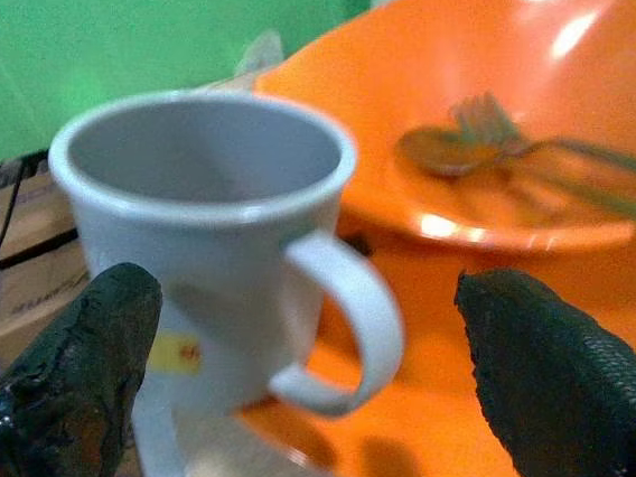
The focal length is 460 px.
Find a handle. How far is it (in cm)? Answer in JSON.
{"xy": [325, 259], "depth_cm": 11.0}
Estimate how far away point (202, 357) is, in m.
0.131
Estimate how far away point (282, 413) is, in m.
0.148
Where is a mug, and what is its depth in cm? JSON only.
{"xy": [245, 184], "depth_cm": 16.8}
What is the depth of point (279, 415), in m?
0.148
